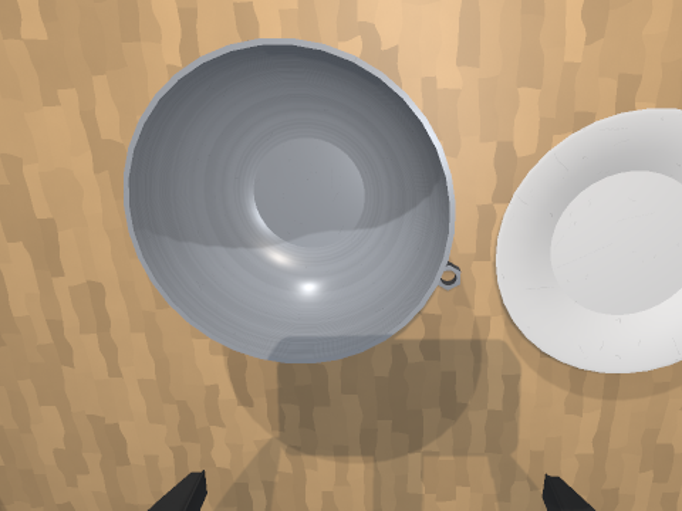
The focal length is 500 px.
**I need to know if the bowl at 289,200 is closer than 20 cm to the camera. Yes or no?**
no

**If I'm looking through this camera, how far away is the plate at 640,240 (cm)? Tell me briefly.**
Roughly 31.0 cm.

**Camera-to-point 291,410 range (cm)? Tell me briefly.**
39.0 cm or so.

